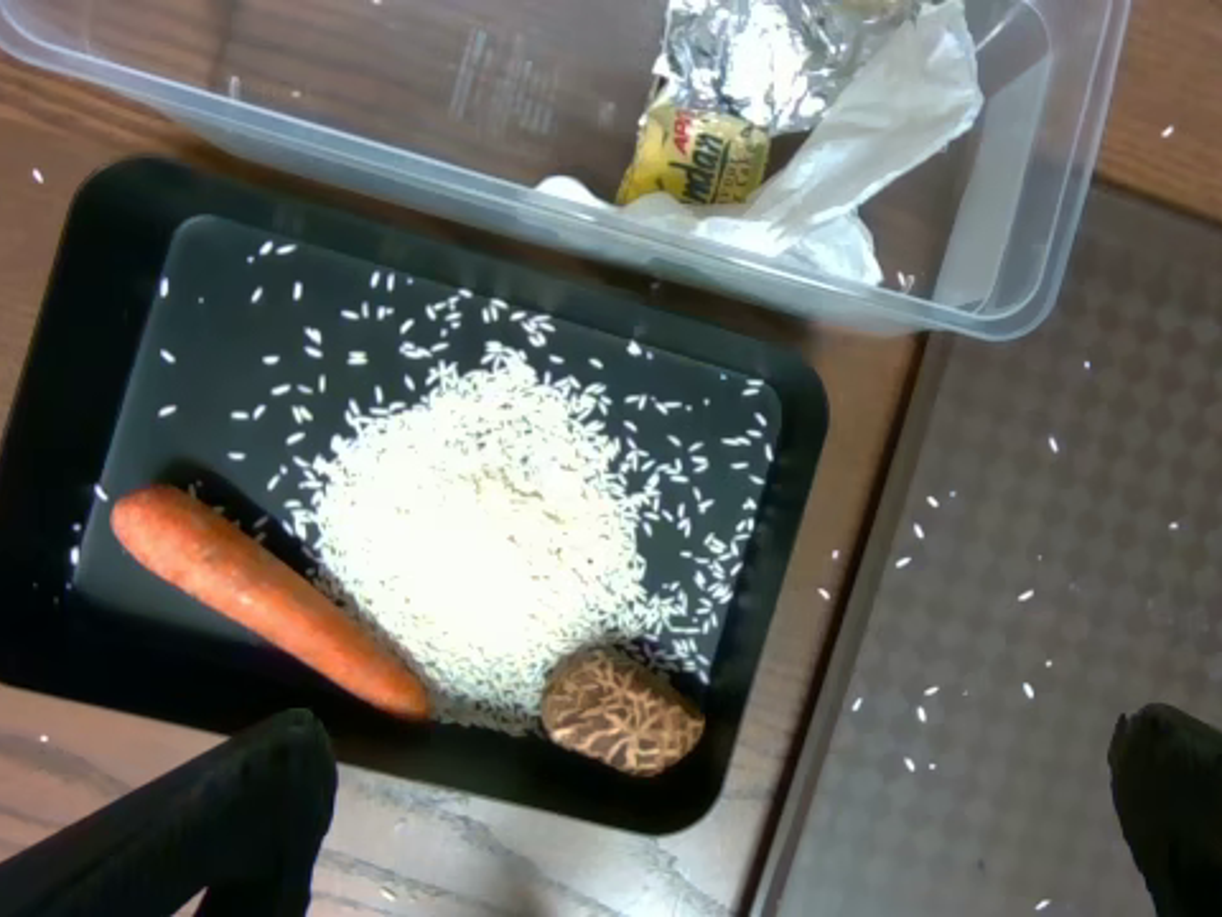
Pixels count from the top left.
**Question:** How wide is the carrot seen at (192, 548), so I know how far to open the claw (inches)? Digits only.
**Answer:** 1.0

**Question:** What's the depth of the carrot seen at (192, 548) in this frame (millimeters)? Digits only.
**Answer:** 298

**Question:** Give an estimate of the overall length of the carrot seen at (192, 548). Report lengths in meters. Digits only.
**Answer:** 0.134

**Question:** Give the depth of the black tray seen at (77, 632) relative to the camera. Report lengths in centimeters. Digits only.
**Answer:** 31.7

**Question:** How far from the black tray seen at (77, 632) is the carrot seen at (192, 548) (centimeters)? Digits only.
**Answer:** 7.0

